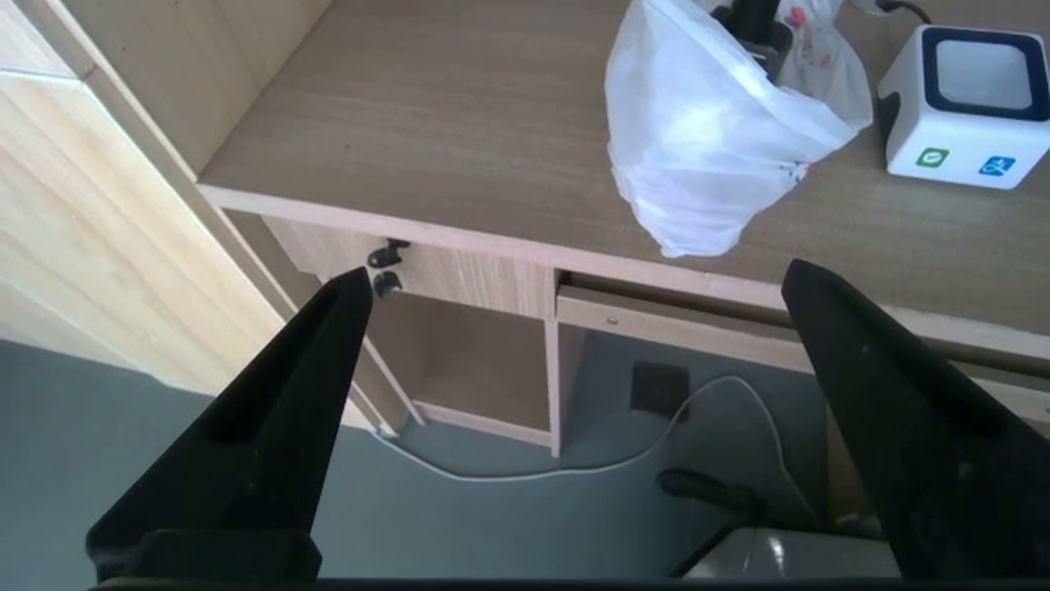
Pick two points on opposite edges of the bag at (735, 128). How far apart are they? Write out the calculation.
True size: about 15.4 cm
Opposite edges: (609, 128), (863, 128)
Size in pixels = 863 - 609 = 254 px
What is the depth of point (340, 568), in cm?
88.7
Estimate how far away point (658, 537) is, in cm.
87.4
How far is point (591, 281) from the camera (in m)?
0.48
